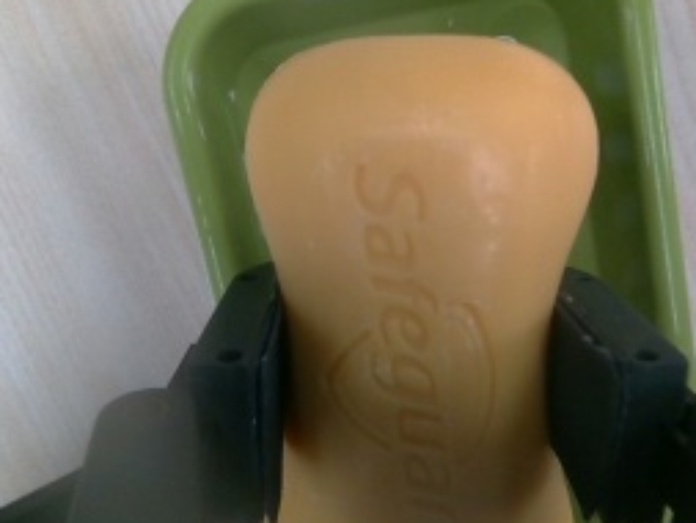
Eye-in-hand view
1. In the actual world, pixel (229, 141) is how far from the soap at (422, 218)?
Estimated: 6.3 cm.
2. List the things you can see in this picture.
I can see an orange bar of soap, a green dish, a pale wood-grain surface and the dark jaws of a gripper.
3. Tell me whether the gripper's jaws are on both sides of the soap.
Yes, there is a jaw on each side of the soap.
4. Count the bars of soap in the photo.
There is one bar of soap.
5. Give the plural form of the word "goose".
Geese
